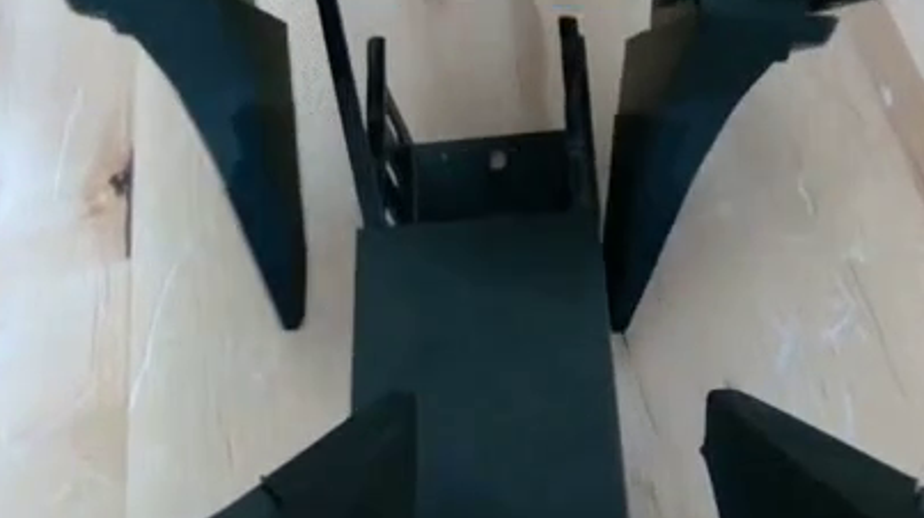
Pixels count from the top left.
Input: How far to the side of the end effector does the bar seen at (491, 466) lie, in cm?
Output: Left: 1.3 centimeters
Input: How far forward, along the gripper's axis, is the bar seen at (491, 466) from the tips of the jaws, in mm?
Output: 19 millimeters
